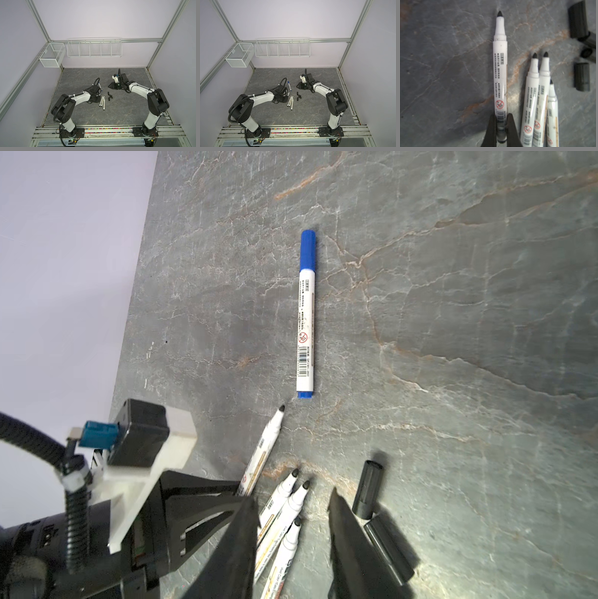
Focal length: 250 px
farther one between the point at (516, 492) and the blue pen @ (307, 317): The blue pen @ (307, 317)
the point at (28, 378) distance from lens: 474 millimeters
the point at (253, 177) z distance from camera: 288 millimeters
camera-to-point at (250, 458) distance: 262 millimeters
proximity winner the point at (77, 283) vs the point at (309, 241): The point at (309, 241)
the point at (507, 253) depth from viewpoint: 142 millimeters
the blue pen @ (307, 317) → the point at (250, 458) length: 147 millimeters
